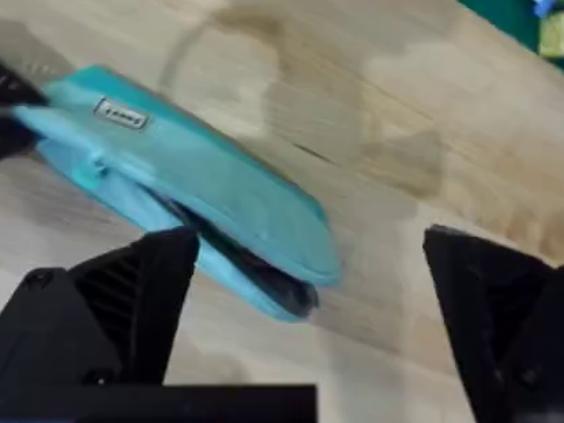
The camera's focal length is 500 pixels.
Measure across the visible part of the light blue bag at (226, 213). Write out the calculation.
Real size ≈ 21.9 cm
Opposite edges: (44, 90), (332, 284)
Size in the image = √((332 − 44)² + (284 − 90)²) = 347 px
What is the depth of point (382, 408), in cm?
45.5
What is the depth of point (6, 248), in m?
0.38
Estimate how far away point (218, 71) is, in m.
0.36
